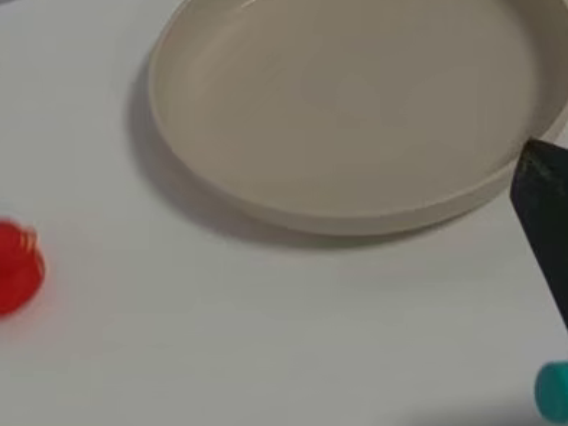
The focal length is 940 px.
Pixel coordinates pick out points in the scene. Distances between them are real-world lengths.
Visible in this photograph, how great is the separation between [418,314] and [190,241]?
11.1 centimetres

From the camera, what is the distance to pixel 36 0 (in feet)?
1.92

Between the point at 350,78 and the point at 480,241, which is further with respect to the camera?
the point at 350,78

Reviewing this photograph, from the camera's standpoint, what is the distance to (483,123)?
47.1 centimetres

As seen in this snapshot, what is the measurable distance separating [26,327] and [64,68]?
177 millimetres

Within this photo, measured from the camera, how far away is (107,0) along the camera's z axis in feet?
1.89

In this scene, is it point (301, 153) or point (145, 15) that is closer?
point (301, 153)

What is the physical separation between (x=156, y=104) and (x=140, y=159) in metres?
0.03

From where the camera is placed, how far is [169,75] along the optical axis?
49.8 cm

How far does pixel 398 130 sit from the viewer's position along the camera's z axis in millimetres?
476

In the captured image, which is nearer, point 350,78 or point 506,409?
point 506,409

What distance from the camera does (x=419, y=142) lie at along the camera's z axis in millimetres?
470

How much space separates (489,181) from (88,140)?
0.21 m

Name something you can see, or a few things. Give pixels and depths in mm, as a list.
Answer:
- plate [364,71]: 504 mm

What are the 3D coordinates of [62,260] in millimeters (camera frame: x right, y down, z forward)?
(-110, 24, 454)

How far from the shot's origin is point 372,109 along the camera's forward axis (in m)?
0.49

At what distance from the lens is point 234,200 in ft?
1.45

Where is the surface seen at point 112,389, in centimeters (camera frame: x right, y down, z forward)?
(-7.7, 7.8, 41.0)
